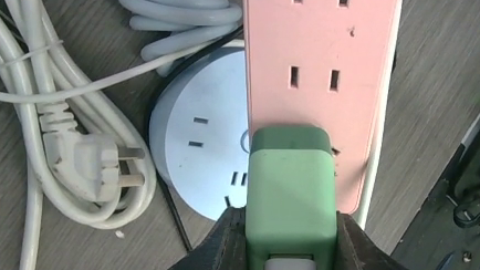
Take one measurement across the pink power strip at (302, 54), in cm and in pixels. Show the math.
Physical span: about 4.0 cm
Opposite edges: (247, 54), (392, 54)
Span in pixels = 392 - 247 = 145 px
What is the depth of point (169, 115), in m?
0.216
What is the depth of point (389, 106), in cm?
33.0
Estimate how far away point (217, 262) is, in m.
0.094
